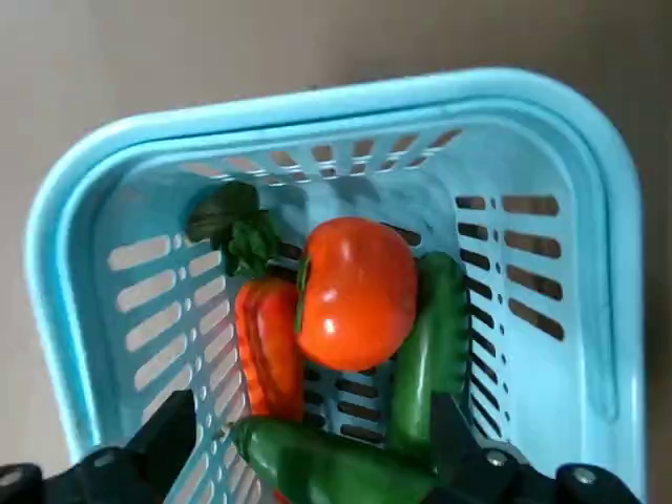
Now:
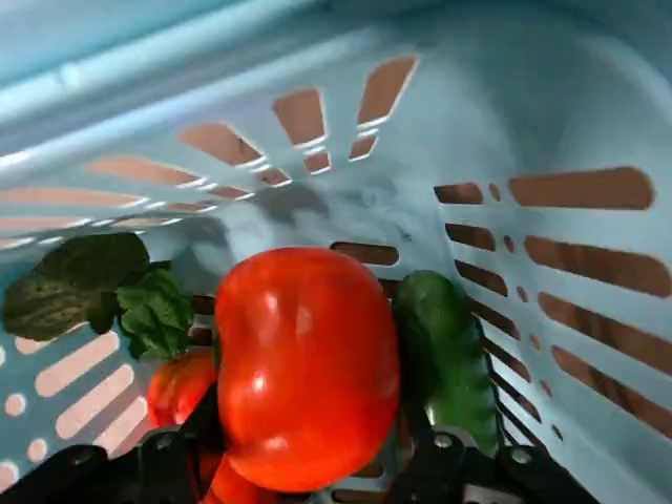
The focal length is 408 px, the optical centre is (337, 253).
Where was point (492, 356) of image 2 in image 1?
[473, 316]
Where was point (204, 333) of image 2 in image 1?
[274, 268]
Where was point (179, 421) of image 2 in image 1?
[259, 319]
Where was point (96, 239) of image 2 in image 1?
[239, 186]
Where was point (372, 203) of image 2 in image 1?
[410, 200]
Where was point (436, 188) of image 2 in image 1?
[457, 197]
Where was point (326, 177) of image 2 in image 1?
[384, 176]
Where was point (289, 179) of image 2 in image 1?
[363, 172]
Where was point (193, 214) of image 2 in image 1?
[292, 183]
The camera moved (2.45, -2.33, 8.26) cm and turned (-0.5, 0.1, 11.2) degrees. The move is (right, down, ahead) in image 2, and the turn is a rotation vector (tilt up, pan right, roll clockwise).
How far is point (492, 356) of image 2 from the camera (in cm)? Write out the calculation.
In image 1: (473, 316)
Lens distortion: small
With the camera's turn undone = (473, 316) rotated by (0.5, -0.1, -11.2) degrees = (481, 285)
Disparity in y = 285 - 356 = -71 px
Pixels from centre = 285 - 253 = 32 px
Depth = (focal length * move down - pixels from centre * move ahead) / disparity = (408 * (-2.33) - 32 * 8.26) / (-71) = (-950.64 - 264.32) / (-71) = -1214.96 / (-71) = 17.1 cm
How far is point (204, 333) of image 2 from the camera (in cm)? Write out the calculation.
In image 1: (274, 268)
Lens distortion: small
With the camera's turn undone = (274, 268) rotated by (0.5, -0.1, -11.2) degrees = (277, 276)
Disparity in x = 277 - 204 = 73 px
Pixels from centre = 277 - 337 = -60 px
Depth = (focal length * move right - pixels from centre * move ahead) / disparity = (408 * 2.45 - (-60) * 8.26) / 73 = (999.6 - (-495.6)) / 73 = 1495.2 / 73 = 20.5 cm
